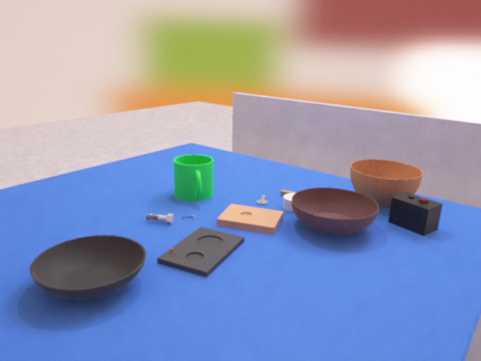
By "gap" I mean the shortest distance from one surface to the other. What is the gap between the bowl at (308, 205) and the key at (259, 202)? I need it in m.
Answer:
0.086 meters.
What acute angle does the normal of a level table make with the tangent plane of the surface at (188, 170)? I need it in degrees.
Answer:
0°.
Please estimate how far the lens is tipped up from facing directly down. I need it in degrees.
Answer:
71°.
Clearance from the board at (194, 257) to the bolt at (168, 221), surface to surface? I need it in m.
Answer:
0.060 meters.
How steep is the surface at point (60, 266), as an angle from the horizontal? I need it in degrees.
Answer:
39°.
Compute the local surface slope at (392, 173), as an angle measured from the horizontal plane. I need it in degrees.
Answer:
75°.
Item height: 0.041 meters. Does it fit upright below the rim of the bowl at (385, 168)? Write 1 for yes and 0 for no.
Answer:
1
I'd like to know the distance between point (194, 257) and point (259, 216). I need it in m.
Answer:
0.185 meters.
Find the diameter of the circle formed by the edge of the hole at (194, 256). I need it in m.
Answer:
0.029 meters.
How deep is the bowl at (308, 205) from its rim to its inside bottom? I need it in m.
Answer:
0.044 meters.
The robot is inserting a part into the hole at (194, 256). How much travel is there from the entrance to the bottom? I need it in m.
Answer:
0.003 meters.
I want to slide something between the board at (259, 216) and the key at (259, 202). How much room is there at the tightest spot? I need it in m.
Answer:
0.049 meters.
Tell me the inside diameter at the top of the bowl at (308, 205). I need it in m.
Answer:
0.160 meters.
